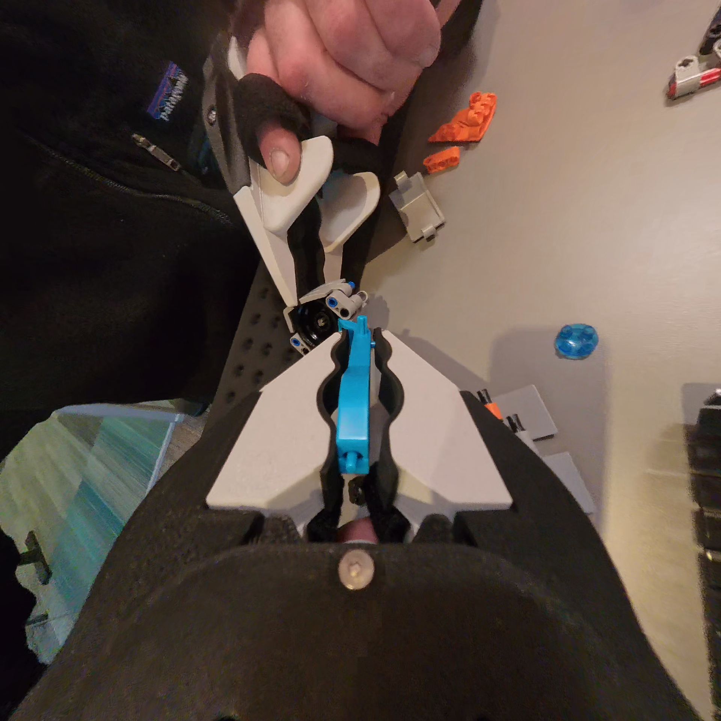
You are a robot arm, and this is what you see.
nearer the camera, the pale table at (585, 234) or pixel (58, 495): the pale table at (585, 234)
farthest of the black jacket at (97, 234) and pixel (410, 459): the black jacket at (97, 234)
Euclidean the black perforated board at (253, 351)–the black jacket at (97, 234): 0.12 m
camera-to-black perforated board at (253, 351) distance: 0.23 m
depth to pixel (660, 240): 0.14 m
